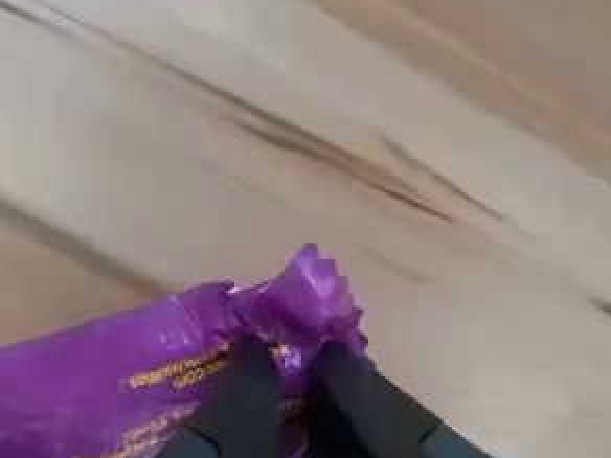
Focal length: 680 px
the purple candy packet near (114, 406) depth value	10.4 cm
camera depth of point (141, 180)	13.4 cm
direct distance the purple candy packet near (114, 406)–point (40, 40)	7.1 cm
point (40, 40) vs point (233, 381) nearer	Point (233, 381)
line length point (327, 53) to point (233, 381)	6.5 cm
point (291, 13) / point (141, 180) distance	4.3 cm
d(point (526, 120), point (84, 348))	8.6 cm
